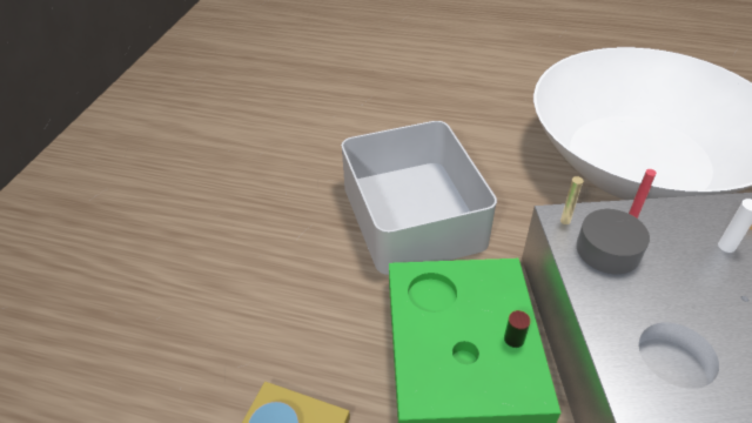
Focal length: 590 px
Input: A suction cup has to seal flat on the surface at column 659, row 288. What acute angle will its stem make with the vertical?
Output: 0 deg
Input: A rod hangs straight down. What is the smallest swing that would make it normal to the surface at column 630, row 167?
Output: 0 deg
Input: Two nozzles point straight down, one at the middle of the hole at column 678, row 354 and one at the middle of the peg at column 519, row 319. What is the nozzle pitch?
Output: 104 mm
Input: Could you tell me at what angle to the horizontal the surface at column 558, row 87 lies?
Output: 55 deg
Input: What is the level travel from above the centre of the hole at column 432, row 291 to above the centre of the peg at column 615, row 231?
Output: 136 mm
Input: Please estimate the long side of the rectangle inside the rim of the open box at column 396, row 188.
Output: 132 mm
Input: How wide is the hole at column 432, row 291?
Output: 41 mm
